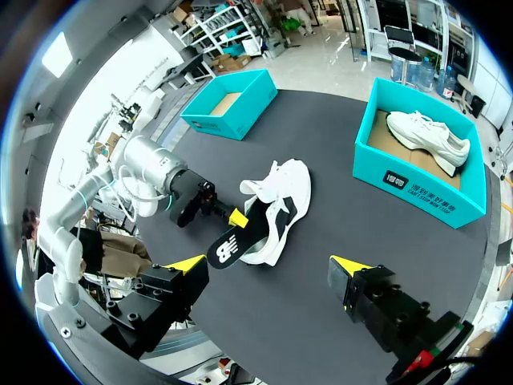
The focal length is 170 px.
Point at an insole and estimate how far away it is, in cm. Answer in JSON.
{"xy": [230, 246], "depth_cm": 32.4}
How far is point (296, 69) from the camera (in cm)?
199.0
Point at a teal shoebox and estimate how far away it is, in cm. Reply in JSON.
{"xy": [409, 174], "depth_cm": 24.9}
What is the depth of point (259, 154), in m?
0.559
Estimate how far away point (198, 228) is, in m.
0.550
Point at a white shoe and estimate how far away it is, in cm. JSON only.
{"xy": [285, 188], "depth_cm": 38.8}
